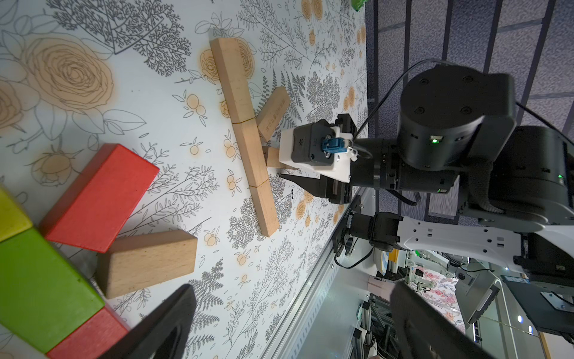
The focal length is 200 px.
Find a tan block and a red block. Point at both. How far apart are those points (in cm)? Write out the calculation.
Tan block: at (146, 259), depth ≈ 14.5 cm
Red block: at (84, 221), depth ≈ 11.6 cm
Difference across the image ≈ 3.5 cm
Depth difference = 14.5 - 11.6 = 2.9 cm
Total distance = sqrt(difference across the image^2 + depth difference^2) = sqrt(3.5^2 + 2.9^2) = 4.5 cm
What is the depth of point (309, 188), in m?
0.272
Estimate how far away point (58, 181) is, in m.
0.126
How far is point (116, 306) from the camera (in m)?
0.157
